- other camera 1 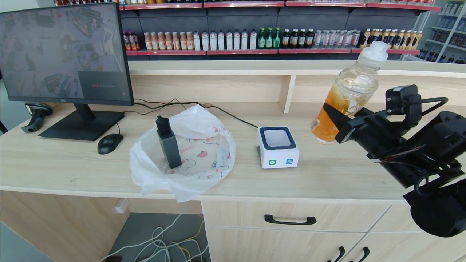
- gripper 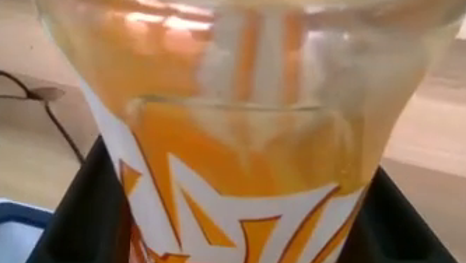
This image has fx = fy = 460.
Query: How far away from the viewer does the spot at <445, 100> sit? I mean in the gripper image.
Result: 42.7 cm
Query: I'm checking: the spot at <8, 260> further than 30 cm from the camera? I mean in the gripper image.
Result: no
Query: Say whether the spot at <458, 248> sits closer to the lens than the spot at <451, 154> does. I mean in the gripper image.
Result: yes
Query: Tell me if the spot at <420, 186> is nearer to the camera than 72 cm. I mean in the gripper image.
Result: yes
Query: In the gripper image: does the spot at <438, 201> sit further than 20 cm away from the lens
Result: yes
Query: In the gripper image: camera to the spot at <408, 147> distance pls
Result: 45.7 cm
